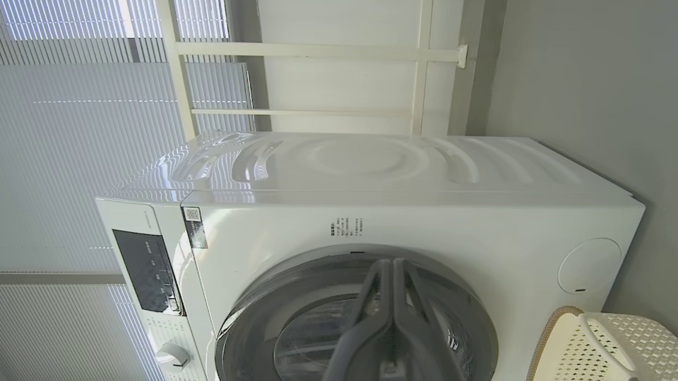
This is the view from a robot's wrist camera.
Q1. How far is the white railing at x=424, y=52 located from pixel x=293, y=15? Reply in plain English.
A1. The vector from the white railing at x=424, y=52 to pixel x=293, y=15 has a length of 43.3 cm.

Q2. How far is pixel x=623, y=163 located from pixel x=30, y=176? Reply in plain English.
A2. The vector from pixel x=623, y=163 to pixel x=30, y=176 has a length of 178.7 cm.

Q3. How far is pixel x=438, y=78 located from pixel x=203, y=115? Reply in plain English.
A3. The vector from pixel x=438, y=78 to pixel x=203, y=115 has a length of 80.7 cm.

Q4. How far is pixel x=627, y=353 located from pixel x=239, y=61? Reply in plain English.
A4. The vector from pixel x=627, y=353 to pixel x=239, y=61 has a length of 122.0 cm.

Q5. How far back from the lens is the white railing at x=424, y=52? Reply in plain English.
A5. In this image, the depth of the white railing at x=424, y=52 is roughly 112.9 cm.

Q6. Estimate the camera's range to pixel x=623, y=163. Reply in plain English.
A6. From where the picture was taken, pixel x=623, y=163 is about 53.7 cm away.

